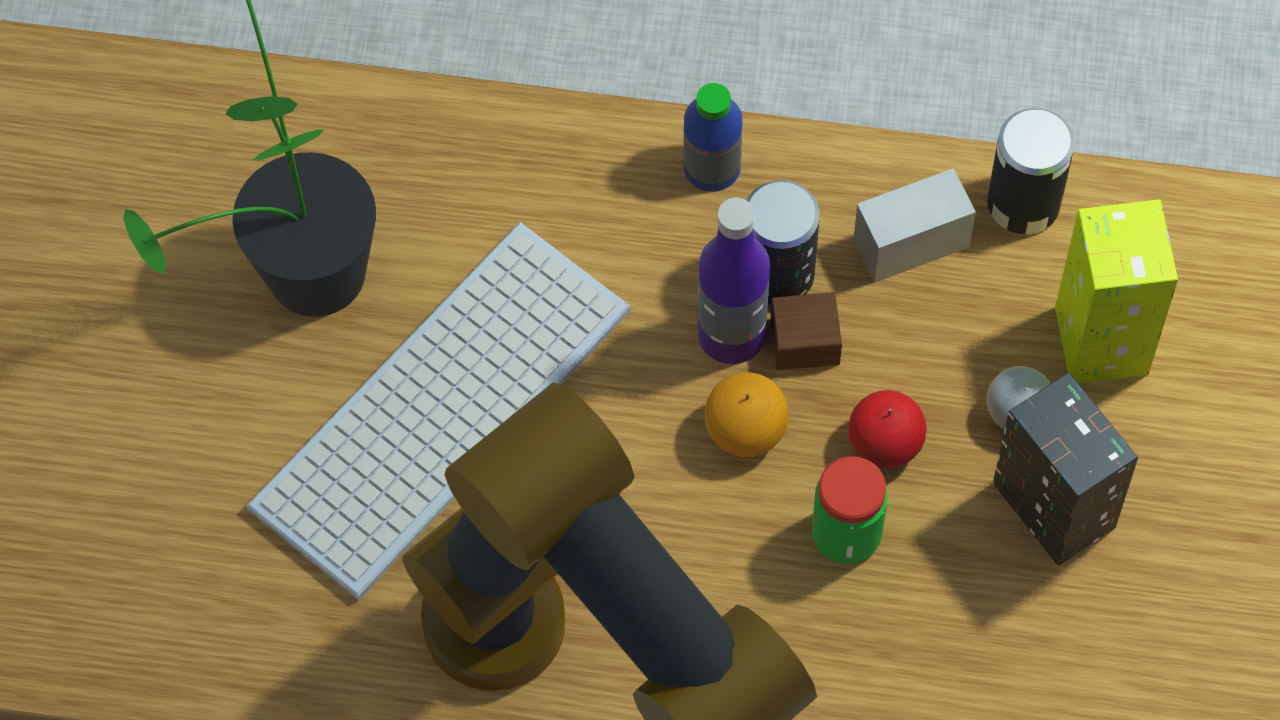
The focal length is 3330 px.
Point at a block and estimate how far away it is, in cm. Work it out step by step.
Location: (914, 225)
Edge pixels: (857, 246), (971, 204)
Size in pixels = sqrt((971 - 857)^2 + (246 - 204)^2) = 121 px
Physical size ≈ 10.7 cm
Distance from the camera = focal length * physical size / size in pixels = 3330 * 10.7 / 121 = 294.5 cm
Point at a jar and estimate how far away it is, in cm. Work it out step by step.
Location: (849, 510)
Edge pixels: (814, 504), (884, 515)
Size in pixels = sqrt((884 - 814)^2 + (515 - 504)^2) = 71 px
Physical size ≈ 5.9 cm
Distance from the camera = focal length * physical size / size in pixels = 3330 * 5.9 / 71 = 276.7 cm
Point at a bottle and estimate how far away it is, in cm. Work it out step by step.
Location: (733, 287)
Edge pixels: (699, 280), (768, 282)
Size in pixels = sqrt((768 - 699)^2 + (282 - 280)^2) = 69 px
Physical size ≈ 5.8 cm
Distance from the camera = focal length * physical size / size in pixels = 3330 * 5.8 / 69 = 279.9 cm
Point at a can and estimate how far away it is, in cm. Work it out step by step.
Location: (787, 235)
Edge pixels: (762, 244), (817, 233)
Size in pixels = sqrt((817 - 762)^2 + (244 - 233)^2) = 56 px
Physical size ≈ 4.9 cm
Distance from the camera = focal length * physical size / size in pixels = 3330 * 4.9 / 56 = 291.4 cm
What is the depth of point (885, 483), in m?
2.776
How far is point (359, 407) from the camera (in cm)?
290.4
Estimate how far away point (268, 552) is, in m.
2.866
